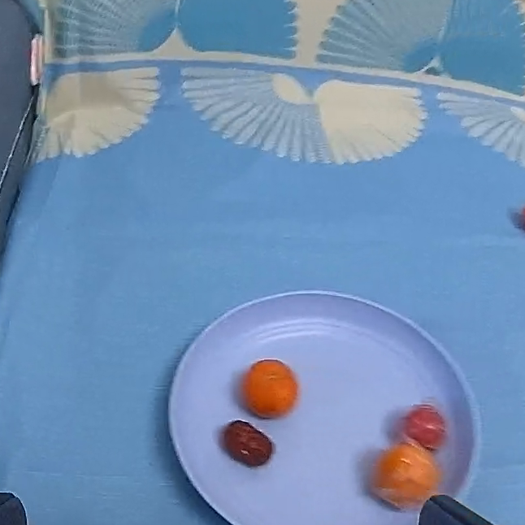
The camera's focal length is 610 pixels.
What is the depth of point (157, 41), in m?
0.60
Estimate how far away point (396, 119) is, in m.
0.62
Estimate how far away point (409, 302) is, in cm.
47.0
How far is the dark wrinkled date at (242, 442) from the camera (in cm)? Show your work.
True span: about 3.4 cm
Edges: (223, 429), (268, 460)
Span in pixels = sqrt((268 - 223)^2 + (460 - 429)^2) = 55 px
Depth = focal length * true span / span in pixels = 610 * 3.4 / 55 = 37.7 cm
